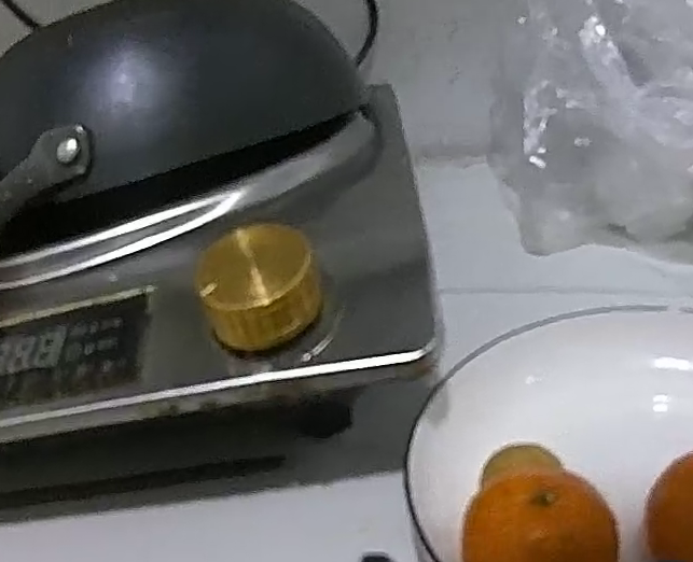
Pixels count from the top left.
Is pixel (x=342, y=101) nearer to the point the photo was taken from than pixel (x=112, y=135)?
No.
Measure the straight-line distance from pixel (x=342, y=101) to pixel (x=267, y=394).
24.6 centimeters.
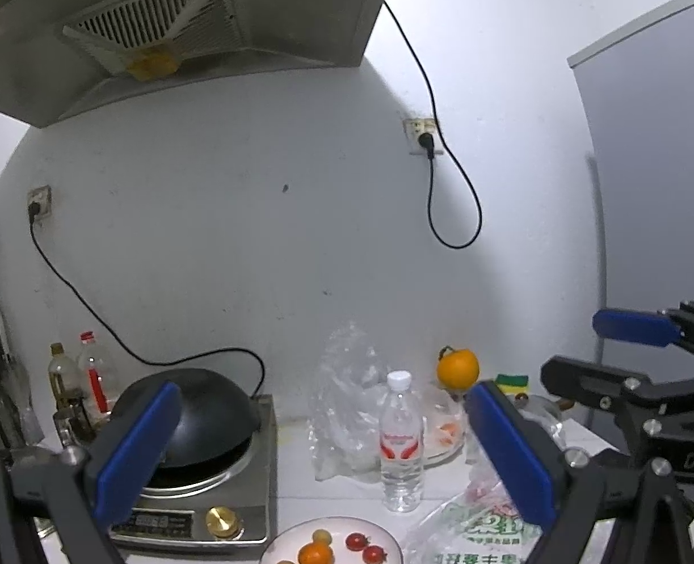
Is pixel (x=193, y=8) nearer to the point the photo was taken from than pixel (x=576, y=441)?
Yes.
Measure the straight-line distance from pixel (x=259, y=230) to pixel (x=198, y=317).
24.1 centimeters.
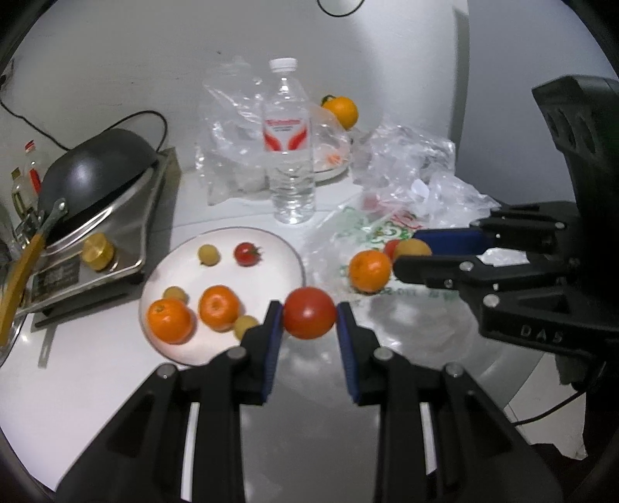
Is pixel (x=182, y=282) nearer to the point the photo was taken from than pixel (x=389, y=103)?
Yes.
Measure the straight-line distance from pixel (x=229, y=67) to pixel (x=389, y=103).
52.5 centimeters.
